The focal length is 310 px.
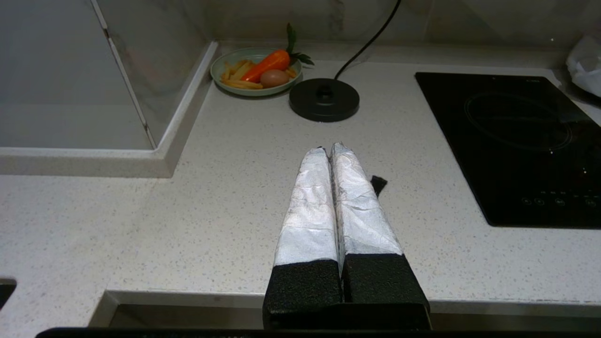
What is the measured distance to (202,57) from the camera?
2.093 feet

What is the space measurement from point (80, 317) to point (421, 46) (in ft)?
2.64

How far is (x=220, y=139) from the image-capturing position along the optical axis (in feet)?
1.72

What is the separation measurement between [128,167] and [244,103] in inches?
9.81

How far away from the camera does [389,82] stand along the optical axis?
0.67 m

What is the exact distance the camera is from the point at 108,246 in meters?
0.38

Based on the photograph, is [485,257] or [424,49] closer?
[485,257]

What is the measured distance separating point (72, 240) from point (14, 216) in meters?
0.10

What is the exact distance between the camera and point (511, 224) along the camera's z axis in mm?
410

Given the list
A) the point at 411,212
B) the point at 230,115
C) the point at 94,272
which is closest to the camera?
the point at 94,272

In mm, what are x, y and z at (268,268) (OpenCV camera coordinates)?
(-39, 114, 361)

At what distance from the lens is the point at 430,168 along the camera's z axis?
48.7 centimetres

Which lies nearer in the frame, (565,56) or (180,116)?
(180,116)

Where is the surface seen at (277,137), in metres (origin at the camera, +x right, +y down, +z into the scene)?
(-0.041, -0.061, 0.532)

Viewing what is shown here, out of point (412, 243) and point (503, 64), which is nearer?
point (412, 243)

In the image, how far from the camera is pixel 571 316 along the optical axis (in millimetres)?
354

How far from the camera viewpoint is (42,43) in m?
0.33

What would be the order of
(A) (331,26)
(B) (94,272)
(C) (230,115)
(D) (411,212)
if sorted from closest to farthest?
(B) (94,272), (D) (411,212), (C) (230,115), (A) (331,26)

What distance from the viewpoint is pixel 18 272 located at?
0.35 metres

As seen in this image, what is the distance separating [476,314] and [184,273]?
1.134 ft

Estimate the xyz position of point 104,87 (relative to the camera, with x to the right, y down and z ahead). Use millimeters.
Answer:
(-237, -103, 365)

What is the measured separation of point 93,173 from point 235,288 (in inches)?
11.31

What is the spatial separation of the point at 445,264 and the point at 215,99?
1.617 feet
